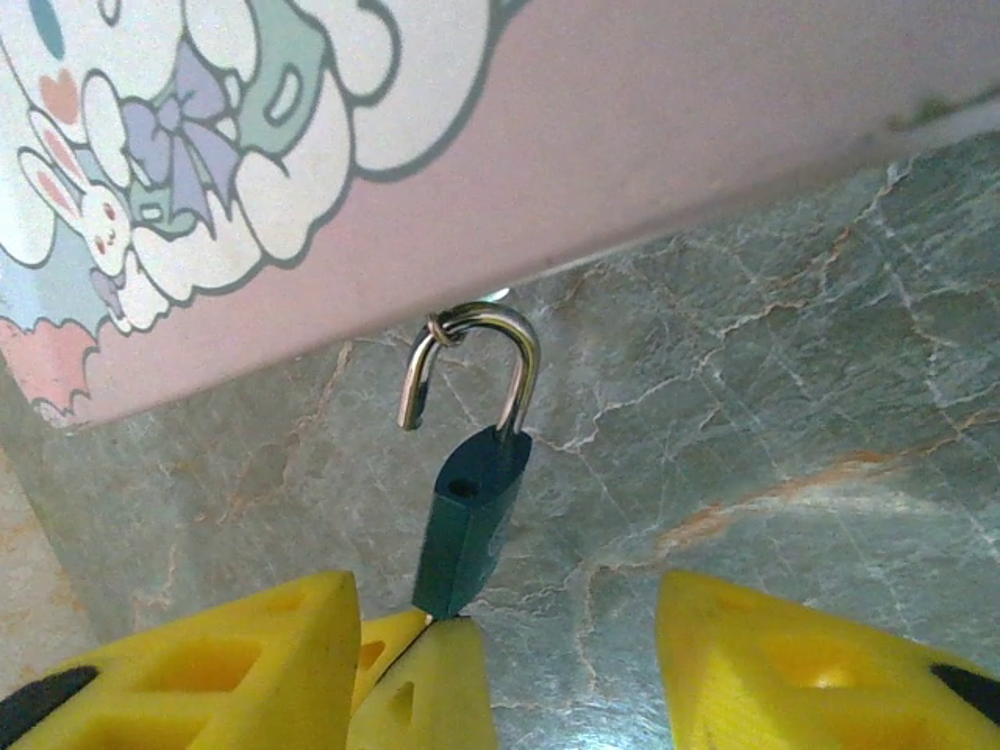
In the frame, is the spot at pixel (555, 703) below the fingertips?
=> yes
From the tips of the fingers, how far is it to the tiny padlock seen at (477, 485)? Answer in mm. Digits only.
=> 19
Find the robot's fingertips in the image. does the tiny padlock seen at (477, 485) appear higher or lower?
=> higher
